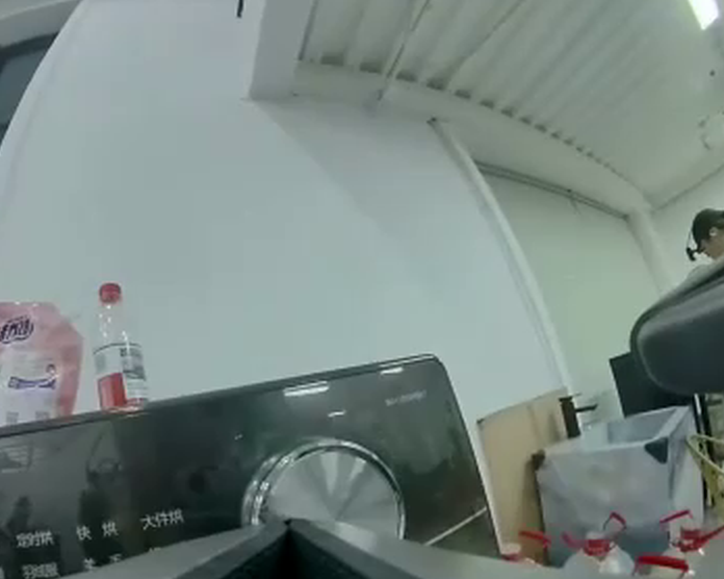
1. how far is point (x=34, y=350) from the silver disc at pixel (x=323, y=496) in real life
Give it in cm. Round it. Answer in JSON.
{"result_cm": 48}
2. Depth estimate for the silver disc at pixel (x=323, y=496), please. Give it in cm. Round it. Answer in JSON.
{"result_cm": 10}
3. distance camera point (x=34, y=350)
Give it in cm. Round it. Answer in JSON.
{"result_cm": 29}
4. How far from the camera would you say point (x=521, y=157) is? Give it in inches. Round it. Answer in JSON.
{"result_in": 102}
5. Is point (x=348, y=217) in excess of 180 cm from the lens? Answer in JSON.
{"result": false}
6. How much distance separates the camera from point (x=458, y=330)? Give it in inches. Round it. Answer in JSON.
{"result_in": 51}
